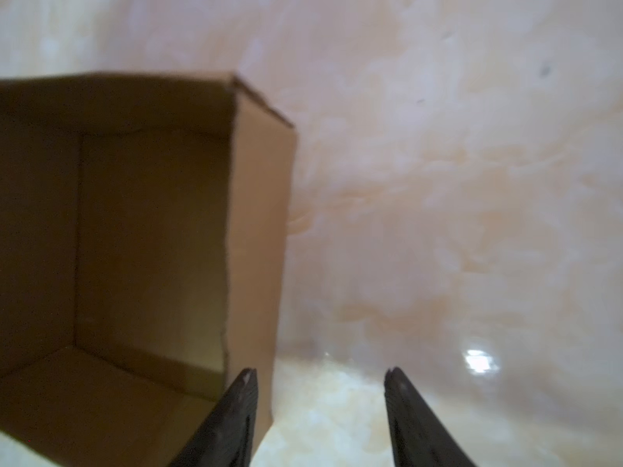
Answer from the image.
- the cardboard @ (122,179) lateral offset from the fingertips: 4.4 inches to the left
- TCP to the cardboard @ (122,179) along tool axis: 3.5 inches
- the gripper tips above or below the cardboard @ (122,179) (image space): below
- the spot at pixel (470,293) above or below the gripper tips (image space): above
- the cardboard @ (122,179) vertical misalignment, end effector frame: 1.8 inches up
